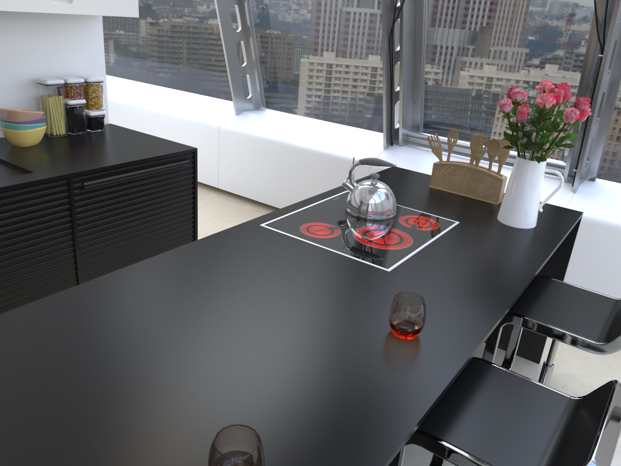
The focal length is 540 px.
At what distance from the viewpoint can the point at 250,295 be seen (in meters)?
1.56

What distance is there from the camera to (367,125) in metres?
4.45

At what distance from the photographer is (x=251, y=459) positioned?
0.88m

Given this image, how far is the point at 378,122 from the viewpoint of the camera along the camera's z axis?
4.38m

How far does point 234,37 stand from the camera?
458 centimetres

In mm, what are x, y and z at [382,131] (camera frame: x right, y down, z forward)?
(592, -830, 4395)

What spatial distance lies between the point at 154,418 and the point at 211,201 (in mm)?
3820

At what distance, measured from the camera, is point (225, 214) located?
14.8 feet

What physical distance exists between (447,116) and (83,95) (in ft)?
8.16

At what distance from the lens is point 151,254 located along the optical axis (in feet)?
9.96

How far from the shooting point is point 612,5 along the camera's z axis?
2993 millimetres

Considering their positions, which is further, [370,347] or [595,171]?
[595,171]

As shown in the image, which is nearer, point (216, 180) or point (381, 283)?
point (381, 283)

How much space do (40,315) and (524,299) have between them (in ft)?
5.11

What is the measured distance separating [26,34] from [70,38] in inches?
10.1

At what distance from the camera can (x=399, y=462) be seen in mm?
1097

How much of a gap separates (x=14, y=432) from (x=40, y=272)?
166 cm

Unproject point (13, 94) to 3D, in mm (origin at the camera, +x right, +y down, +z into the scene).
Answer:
(-1635, -763, 2963)

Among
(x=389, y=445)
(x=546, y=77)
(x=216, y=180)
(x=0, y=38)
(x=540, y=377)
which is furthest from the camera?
(x=216, y=180)

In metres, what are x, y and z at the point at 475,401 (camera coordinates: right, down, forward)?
(0.42, 0.43, 1.38)

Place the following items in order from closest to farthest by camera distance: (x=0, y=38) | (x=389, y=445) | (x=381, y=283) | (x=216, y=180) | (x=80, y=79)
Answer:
(x=389, y=445)
(x=381, y=283)
(x=0, y=38)
(x=80, y=79)
(x=216, y=180)

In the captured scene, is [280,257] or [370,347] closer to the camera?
[370,347]

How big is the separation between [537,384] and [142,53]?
17.7ft
